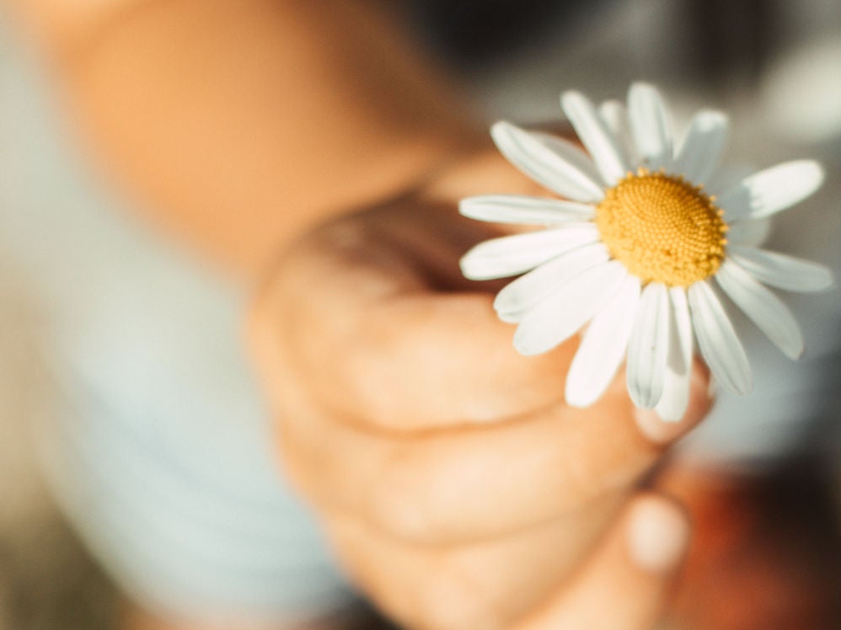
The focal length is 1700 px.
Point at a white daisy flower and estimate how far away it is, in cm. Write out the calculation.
Pixel: (640, 249)
Opposite edges: (469, 198), (799, 327)
Apparent size = √((799 - 469)² + (327 - 198)²) = 354 px
Actual size ≈ 4.6 cm
Depth = focal length × actual size / apparent size = 1700 × 4.6 / 354 = 22.1 cm
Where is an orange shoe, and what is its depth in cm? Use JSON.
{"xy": [763, 597], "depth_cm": 51.0}
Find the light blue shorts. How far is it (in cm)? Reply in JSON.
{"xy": [210, 414], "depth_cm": 37.6}
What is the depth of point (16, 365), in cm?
60.1
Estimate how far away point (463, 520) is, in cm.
22.8
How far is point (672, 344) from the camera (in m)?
0.22
